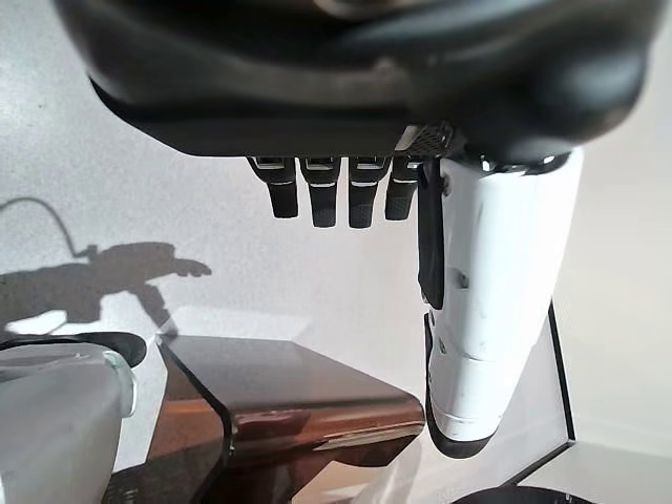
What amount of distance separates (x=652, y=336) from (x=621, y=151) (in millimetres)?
737

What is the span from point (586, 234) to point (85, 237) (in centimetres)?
176.5

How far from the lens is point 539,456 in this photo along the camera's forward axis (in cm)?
135.5

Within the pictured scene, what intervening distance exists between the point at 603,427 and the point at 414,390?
41.38 inches

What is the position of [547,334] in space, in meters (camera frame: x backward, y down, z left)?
(-1.594, 0.410, -0.962)

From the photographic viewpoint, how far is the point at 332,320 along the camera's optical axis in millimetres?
822

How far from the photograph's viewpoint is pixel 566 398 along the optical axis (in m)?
1.536

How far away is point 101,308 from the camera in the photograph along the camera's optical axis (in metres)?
0.539

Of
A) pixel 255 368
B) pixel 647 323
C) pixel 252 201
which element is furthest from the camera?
pixel 647 323

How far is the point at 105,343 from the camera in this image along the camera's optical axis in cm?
50.9

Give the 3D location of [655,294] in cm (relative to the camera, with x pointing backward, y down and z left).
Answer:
(-126.2, 17.6, -117.2)

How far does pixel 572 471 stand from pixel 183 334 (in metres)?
1.467

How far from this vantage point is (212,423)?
31.5 cm

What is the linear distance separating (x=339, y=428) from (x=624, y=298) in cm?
152.2

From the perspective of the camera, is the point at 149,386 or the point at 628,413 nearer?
the point at 149,386

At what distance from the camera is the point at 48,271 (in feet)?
1.662

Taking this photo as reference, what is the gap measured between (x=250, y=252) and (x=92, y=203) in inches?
11.05

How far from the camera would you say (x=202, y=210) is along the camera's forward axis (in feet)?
2.199

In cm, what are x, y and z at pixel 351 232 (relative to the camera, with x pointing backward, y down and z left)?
(-92.0, -4.0, -2.0)

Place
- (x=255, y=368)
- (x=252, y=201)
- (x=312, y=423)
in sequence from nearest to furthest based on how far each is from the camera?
(x=312, y=423)
(x=255, y=368)
(x=252, y=201)

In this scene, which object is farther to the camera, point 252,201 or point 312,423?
point 252,201

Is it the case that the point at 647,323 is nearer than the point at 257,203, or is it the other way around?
the point at 257,203

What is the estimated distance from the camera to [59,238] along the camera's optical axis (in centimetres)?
52.2
